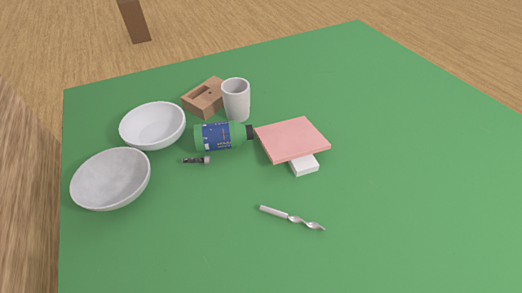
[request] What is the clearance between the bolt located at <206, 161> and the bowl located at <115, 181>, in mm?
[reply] 56
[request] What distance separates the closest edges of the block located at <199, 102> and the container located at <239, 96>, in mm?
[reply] 17
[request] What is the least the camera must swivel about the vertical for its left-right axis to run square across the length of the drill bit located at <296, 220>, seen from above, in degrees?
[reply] 69
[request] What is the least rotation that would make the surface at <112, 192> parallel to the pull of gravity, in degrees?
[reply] 90
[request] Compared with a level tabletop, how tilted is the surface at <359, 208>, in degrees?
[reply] 0
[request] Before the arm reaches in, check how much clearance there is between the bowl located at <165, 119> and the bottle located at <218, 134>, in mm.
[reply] 23
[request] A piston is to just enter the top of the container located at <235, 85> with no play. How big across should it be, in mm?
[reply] 51
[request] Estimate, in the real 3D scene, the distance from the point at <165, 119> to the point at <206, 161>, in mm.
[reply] 164
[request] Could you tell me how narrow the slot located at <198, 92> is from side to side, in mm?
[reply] 20
